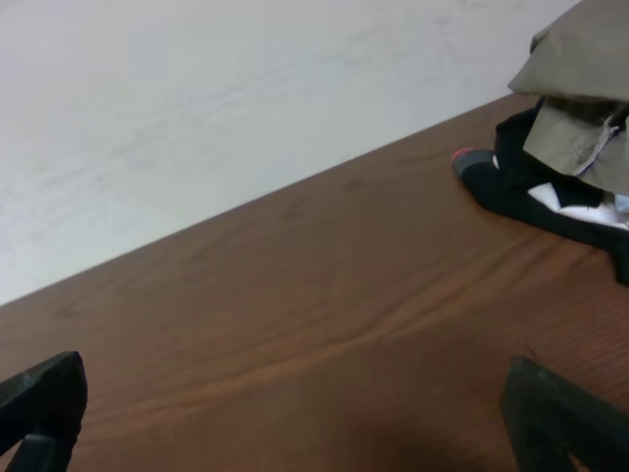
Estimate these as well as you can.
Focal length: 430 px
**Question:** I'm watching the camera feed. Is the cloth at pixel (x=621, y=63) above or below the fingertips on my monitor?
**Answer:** above

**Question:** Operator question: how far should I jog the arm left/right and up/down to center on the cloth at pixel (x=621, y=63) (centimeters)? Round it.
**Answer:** right: 21; up: 6

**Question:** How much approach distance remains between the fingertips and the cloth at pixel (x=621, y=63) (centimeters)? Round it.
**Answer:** 22

